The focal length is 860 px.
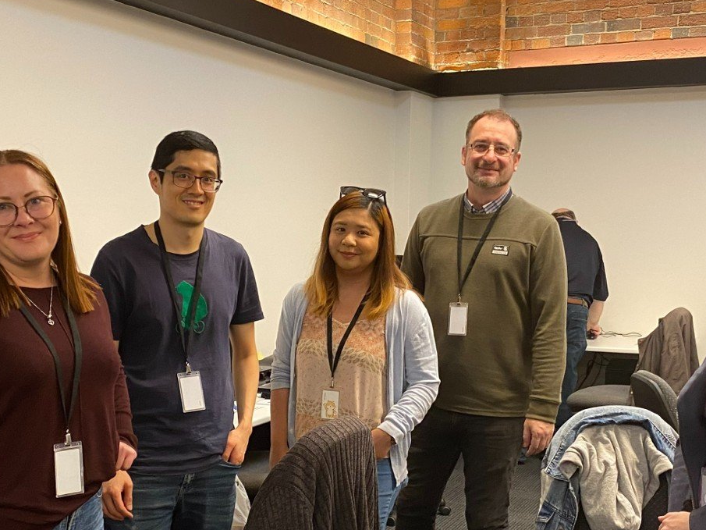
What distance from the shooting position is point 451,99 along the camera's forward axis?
22.0ft

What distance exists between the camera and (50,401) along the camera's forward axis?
62.5 inches

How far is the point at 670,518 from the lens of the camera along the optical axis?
5.72 feet

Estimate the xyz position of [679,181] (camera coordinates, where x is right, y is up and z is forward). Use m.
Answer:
(2.30, 0.59, 6.37)

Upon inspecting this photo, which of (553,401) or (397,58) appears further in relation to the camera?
(397,58)

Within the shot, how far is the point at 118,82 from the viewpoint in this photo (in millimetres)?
3745

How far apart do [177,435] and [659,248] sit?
16.9ft

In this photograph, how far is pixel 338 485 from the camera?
1.57 m

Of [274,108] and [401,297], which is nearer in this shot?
[401,297]

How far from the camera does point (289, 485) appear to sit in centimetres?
144

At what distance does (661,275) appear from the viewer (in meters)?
6.45

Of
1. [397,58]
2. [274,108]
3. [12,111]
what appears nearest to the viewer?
[12,111]

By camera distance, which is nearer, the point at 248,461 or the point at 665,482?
the point at 665,482

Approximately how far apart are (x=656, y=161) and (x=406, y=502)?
174 inches

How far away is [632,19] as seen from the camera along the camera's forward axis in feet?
21.5

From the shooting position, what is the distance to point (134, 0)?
359 centimetres

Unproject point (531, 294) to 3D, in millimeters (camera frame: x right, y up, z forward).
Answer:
(554, -93, 2766)

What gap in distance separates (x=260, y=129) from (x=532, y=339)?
250 centimetres

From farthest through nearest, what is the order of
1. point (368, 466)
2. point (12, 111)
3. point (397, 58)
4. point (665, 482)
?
point (397, 58) → point (12, 111) → point (665, 482) → point (368, 466)

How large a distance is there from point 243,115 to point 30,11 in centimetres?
153

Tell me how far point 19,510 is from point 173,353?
611 millimetres

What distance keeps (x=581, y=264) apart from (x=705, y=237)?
1.16 meters

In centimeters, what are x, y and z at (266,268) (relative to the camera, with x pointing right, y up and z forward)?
(-50, -2, 496)
